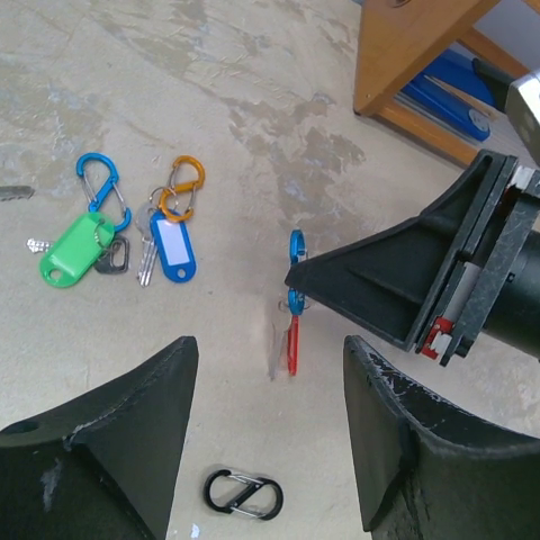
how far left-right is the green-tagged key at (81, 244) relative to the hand left by 111 mm
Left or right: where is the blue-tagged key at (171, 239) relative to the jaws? left
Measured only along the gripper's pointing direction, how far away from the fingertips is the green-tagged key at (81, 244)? 96 mm
